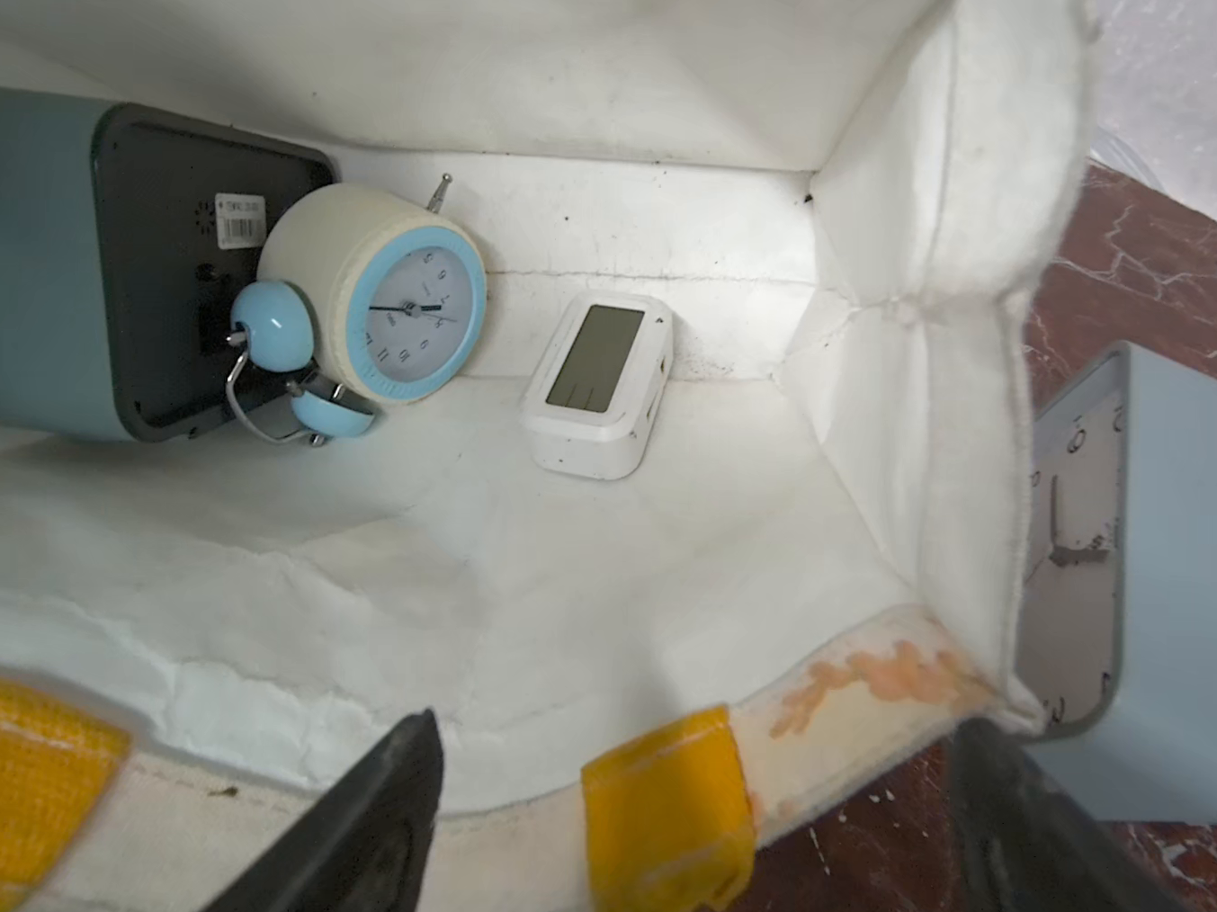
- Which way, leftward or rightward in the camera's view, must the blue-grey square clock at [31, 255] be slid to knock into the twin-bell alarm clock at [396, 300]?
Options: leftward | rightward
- rightward
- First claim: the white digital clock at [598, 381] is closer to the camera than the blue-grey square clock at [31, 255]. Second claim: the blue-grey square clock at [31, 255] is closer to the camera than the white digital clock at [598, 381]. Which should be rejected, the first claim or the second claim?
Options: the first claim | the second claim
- the first claim
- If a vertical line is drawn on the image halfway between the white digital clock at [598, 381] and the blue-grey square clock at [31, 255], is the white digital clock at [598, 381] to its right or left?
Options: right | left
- right
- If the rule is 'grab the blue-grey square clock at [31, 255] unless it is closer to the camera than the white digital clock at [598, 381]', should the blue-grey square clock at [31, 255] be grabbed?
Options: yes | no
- no
